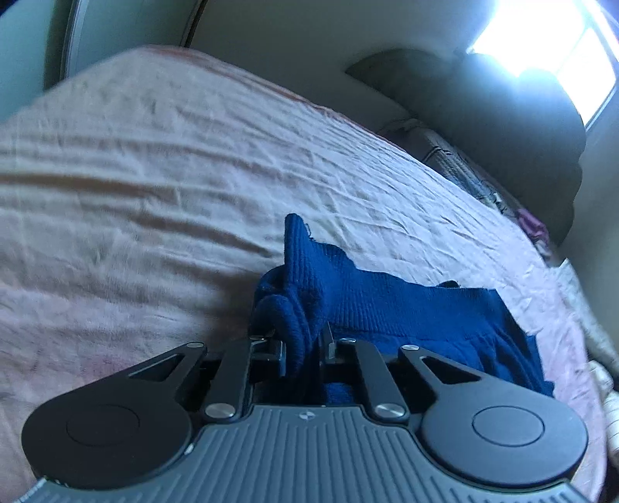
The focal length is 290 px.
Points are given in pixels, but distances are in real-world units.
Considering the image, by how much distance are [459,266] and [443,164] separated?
735mm

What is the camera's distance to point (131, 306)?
0.457ft

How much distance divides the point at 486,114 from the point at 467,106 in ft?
0.407

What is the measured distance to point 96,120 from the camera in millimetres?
203

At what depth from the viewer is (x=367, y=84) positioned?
1.135 metres

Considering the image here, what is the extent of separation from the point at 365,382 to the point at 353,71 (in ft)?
4.513

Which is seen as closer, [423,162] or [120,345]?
[120,345]

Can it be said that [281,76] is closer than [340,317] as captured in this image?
No

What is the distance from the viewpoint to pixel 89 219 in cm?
15.1

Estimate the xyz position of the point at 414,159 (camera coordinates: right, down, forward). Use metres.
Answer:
(0.238, -0.215, 0.562)

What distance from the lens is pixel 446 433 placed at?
5.1 centimetres

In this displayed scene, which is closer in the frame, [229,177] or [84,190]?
[84,190]

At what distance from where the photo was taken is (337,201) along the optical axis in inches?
12.02

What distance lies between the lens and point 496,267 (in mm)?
440

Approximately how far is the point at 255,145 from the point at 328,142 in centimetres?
13.9

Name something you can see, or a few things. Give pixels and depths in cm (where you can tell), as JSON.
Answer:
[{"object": "bed", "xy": [155, 194], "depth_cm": 19.0}, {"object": "blown-out window", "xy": [542, 50]}, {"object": "blue knit garment", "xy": [387, 310], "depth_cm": 20.7}]

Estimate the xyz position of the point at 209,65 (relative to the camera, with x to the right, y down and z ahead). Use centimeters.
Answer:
(-16.0, -33.4, 39.5)

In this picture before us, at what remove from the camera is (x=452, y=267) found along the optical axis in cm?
34.8
